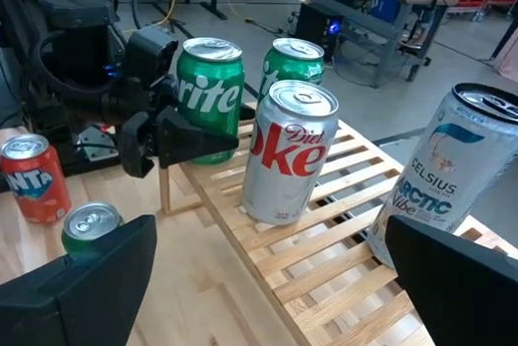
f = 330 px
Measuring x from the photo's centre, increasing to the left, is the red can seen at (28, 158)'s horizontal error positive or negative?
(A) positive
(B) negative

A

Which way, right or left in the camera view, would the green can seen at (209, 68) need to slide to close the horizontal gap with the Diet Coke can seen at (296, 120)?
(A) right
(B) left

A

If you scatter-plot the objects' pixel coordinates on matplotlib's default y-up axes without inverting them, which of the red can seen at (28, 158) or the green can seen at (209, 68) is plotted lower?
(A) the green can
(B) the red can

A

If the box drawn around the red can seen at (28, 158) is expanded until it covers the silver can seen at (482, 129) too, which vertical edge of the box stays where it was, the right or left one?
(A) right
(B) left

B

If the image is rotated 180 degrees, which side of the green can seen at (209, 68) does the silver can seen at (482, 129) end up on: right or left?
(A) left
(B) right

A

